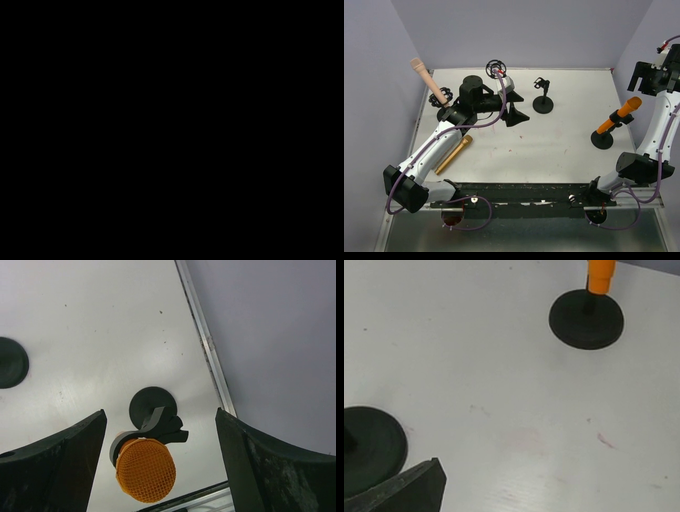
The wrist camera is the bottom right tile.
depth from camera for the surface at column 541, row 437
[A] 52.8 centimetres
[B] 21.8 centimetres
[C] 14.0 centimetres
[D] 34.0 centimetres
A

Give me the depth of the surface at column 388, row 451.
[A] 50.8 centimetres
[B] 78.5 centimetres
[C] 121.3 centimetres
A

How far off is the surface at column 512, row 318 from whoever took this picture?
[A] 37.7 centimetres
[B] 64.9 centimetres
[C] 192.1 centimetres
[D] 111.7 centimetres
B

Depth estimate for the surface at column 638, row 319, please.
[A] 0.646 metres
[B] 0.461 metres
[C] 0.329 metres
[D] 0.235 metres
A

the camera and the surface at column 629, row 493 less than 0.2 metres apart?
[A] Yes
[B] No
B

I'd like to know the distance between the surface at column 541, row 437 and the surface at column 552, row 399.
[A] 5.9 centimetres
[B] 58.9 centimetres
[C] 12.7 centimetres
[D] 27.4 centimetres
A

